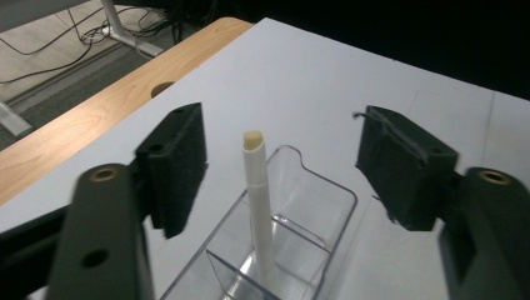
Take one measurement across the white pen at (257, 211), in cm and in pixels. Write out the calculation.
Physical span ~ 1.2 cm
Edge pixels: (250, 212), (270, 210)
Span in the image = sqrt((270 - 250)**2 + (212 - 210)**2) = 20 px
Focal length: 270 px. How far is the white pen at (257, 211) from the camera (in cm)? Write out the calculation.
Depth = focal length * physical span / span in the image = 270 * 1.2 / 20 = 16.2 cm
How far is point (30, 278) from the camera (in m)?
0.07
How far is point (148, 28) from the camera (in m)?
1.71
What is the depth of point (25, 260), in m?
0.06
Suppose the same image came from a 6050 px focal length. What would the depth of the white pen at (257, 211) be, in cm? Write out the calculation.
Depth = focal length * physical span / span in the image = 6050 * 1.2 / 20 = 363.0 cm
